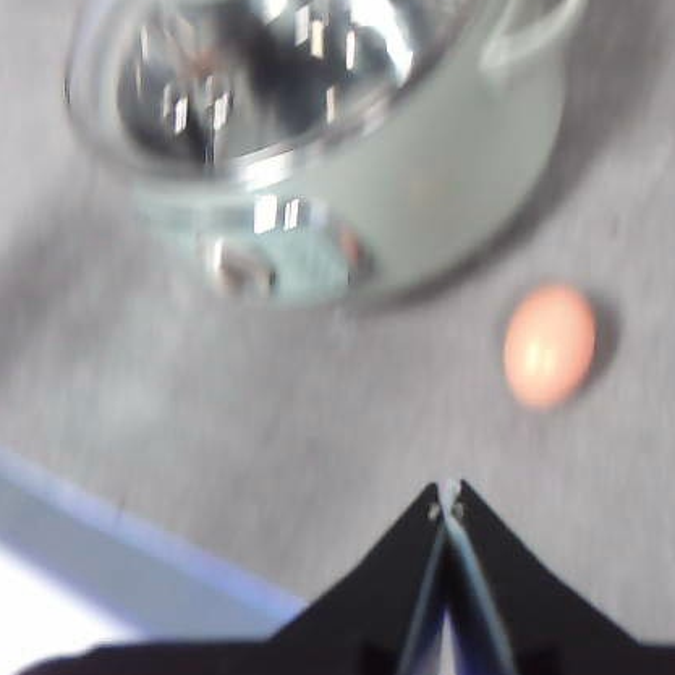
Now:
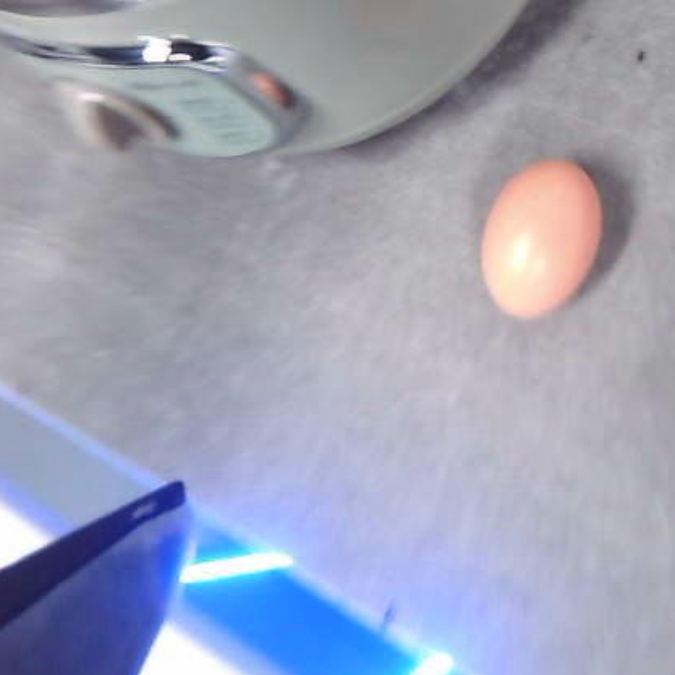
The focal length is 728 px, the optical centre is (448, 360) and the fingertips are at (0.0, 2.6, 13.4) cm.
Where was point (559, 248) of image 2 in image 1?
[564, 350]
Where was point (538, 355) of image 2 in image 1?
[554, 440]
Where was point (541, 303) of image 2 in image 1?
[552, 395]
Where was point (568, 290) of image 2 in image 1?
[573, 380]
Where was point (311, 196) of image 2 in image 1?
[370, 338]
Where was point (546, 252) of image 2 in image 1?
[553, 353]
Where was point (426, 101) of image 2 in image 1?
[458, 256]
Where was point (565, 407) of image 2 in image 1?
[580, 478]
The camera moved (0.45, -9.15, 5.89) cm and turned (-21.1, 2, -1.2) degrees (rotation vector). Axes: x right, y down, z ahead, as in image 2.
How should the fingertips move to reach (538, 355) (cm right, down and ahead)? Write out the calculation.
In image 1: (554, 440)
Lens distortion: small
With the camera's turn undone = (554, 440) rotated by (21.1, -2, 1.2) degrees = (532, 170)
Disparity in y = 170 - 355 = -185 px
Pixels from centre = 170 - 360 = -190 px
Depth = (focal length * move down - pixels from centre * move ahead) / disparity = (728 * (-9.15) - (-190) * 5.89) / (-185) = (-6661.2 - (-1119.1)) / (-185) = -5542.1 / (-185) = 30.0 cm
Right of the camera = (x - centre x) * depth / focal length = (538 - 448) * 30.0 / 728 = 3.7 cm
Down from the camera = (y - centre y) * depth / focal length = (355 - 360) * 30.0 / 728 = -0.2 cm
From the fingertips = (right, down, depth) - fingertips = (3.7, -0.2, 30.0) - (0.0, 2.6, 13.4) = (3.7, -2.8, 16.6) cm
Between the fingers? no
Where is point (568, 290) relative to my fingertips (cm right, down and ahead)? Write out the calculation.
In image 1: (573, 380)
Lens distortion: small
With the camera's turn undone = (573, 380) rotated by (21.1, -2, 1.2) degrees = (556, 105)
Disparity in y = 105 - 290 = -185 px
Pixels from centre = 105 - 360 = -255 px
Depth = (focal length * move down - pixels from centre * move ahead) / disparity = (728 * (-9.15) - (-255) * 5.89) / (-185) = (-6661.2 - (-1501.95)) / (-185) = -5159.25 / (-185) = 27.9 cm
Right of the camera = (x - centre x) * depth / focal length = (568 - 448) * 27.9 / 728 = 4.6 cm
Down from the camera = (y - centre y) * depth / focal length = (290 - 360) * 27.9 / 728 = -2.7 cm
From the fingertips = (right, down, depth) - fingertips = (4.6, -2.7, 27.9) - (0.0, 2.6, 13.4) = (4.6, -5.3, 14.5) cm
Between the fingers? no
